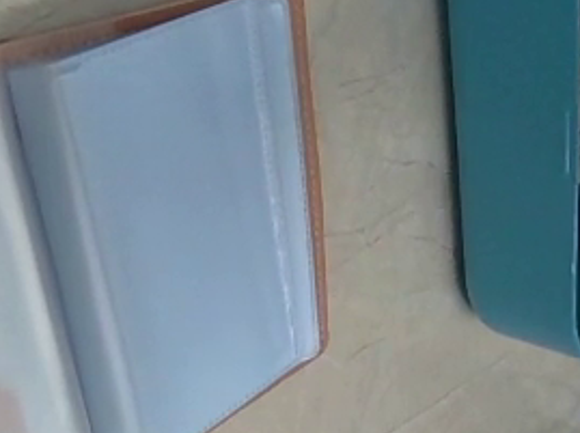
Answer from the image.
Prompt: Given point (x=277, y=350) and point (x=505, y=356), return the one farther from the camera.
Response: point (x=505, y=356)

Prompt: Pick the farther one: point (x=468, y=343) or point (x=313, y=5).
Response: point (x=468, y=343)

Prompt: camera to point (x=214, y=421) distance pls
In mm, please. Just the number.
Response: 202

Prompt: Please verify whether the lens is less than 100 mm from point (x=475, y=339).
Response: no

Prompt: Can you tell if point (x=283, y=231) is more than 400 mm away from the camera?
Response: no

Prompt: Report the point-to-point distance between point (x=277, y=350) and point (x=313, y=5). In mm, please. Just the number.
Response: 89

